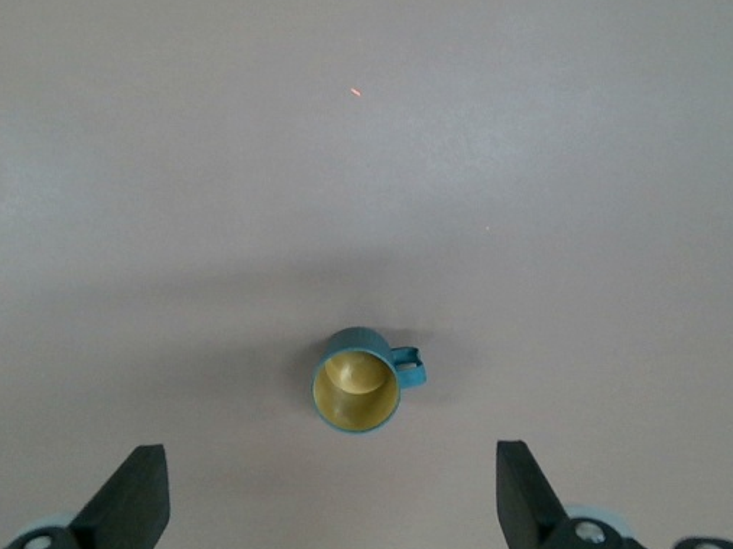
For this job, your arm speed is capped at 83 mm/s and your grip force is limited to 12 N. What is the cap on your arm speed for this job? My arm speed is capped at 83 mm/s.
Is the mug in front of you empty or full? Empty
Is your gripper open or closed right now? Open
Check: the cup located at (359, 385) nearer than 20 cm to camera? No
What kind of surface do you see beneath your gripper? It is a plain, smooth grey surface.
